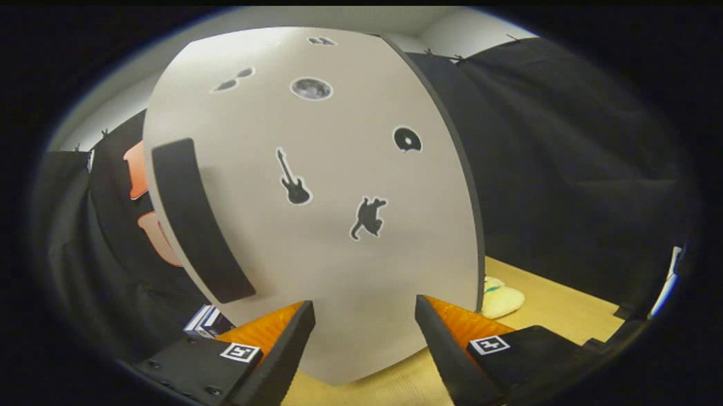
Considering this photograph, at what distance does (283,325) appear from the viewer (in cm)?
10.4

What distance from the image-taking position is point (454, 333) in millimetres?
86

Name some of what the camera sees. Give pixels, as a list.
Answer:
- long black handle [198,220]
- white cabinet door [319,244]
- light wooden tabletop [562,307]

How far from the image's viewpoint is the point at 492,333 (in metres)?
0.078

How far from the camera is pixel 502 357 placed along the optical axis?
0.053 meters

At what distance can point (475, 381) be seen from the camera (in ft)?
0.151

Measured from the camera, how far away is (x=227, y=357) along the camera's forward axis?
0.183ft

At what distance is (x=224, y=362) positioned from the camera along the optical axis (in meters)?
0.052
